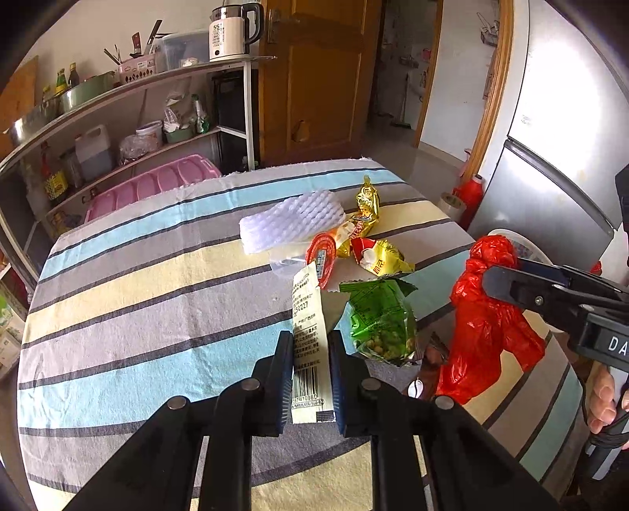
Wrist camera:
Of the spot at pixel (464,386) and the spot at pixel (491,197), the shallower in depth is the spot at pixel (464,386).
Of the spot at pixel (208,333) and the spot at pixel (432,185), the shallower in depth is the spot at pixel (208,333).
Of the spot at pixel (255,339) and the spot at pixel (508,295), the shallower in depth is the spot at pixel (508,295).
